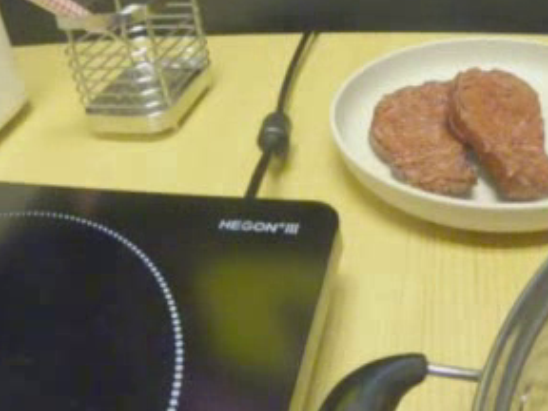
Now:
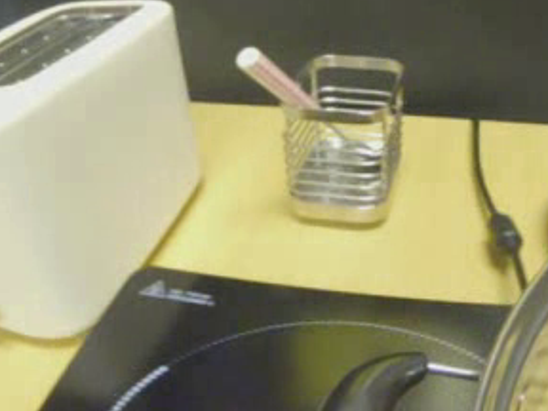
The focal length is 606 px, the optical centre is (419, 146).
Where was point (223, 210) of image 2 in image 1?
[40, 132]
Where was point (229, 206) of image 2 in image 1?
[45, 128]
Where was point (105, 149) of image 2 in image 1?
out of view
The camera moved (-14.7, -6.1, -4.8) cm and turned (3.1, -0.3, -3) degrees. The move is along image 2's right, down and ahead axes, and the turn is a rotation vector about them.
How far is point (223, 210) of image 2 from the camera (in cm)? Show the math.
In image 1: (40, 132)
Lens distortion: too large to triangulate
Depth ~ 47.1 cm
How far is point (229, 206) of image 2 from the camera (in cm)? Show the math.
In image 1: (45, 128)
Lens distortion: too large to triangulate
Depth ~ 47.7 cm
